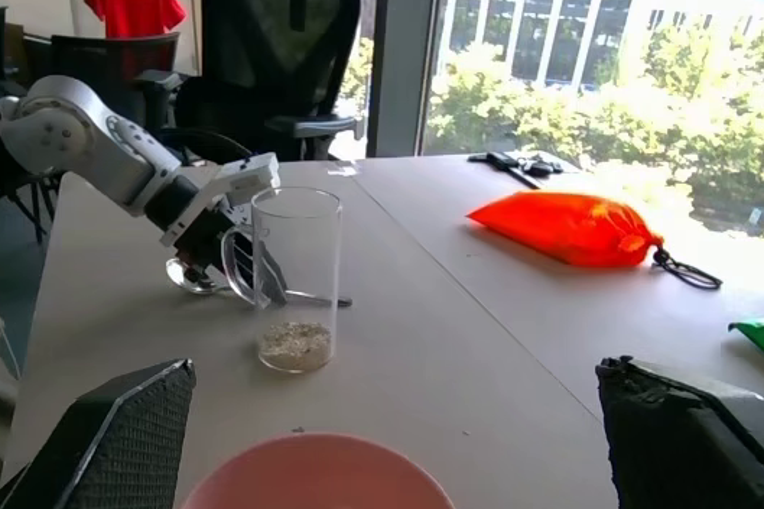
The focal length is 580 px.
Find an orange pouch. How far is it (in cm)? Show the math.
Position in the image: (579, 229)
Opposite edges: (469, 216), (661, 240)
Size in pixels = sqrt((661 - 469)^2 + (240 - 216)^2) = 193 px
Actual size ≈ 21.2 cm
Depth = focal length * actual size / size in pixels = 580 * 21.2 / 193 = 63.7 cm
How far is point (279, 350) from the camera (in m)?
0.446
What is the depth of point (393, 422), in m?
0.411
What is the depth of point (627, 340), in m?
0.509
